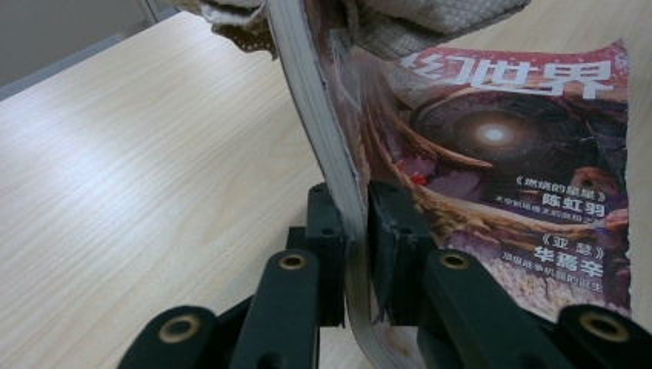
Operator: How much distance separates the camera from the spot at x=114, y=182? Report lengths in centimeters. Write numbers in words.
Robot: twenty-four centimetres
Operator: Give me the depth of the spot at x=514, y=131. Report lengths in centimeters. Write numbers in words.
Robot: twenty-one centimetres
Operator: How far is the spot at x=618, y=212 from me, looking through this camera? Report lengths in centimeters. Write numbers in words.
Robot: sixteen centimetres
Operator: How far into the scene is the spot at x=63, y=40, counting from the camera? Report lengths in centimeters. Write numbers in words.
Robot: one hundred twenty-four centimetres
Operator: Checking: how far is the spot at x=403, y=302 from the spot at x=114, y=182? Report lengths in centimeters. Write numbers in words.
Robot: twenty-four centimetres
